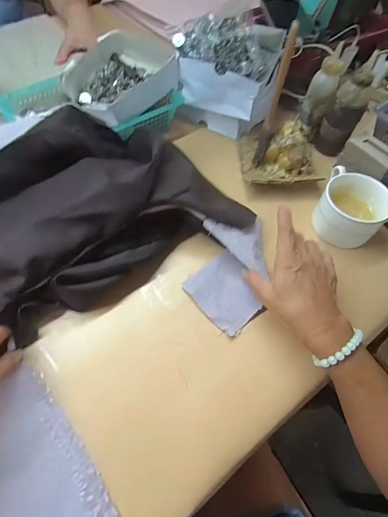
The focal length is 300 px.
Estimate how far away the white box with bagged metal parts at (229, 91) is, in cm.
48.5
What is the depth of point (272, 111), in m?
0.41
